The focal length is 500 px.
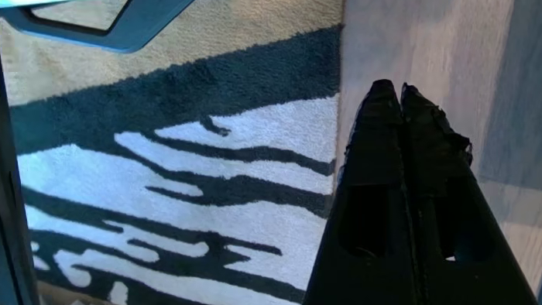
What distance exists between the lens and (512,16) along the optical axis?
50.8cm

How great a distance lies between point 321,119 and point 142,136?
11.43 inches

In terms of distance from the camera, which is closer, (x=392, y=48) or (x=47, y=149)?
(x=392, y=48)

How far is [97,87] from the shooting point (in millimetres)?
783

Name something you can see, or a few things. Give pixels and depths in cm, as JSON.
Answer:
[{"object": "striped rug", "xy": [163, 173], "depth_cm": 80.7}]

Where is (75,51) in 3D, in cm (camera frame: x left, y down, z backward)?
(28.0, -14.8, -77.1)

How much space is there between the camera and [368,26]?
58.0 centimetres

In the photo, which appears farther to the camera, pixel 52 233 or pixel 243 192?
pixel 52 233

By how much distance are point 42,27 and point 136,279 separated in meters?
0.573

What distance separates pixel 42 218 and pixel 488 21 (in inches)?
32.95

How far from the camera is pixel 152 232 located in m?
0.877

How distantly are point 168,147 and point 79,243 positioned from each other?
1.036 feet

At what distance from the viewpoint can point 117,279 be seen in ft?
3.188

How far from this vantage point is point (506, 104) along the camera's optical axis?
1.815ft

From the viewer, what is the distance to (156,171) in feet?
2.664

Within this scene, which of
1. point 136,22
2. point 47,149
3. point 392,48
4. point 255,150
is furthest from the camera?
point 47,149

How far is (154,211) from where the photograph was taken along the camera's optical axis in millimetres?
854

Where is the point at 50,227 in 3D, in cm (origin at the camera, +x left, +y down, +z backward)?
(39.3, 13.4, -98.1)
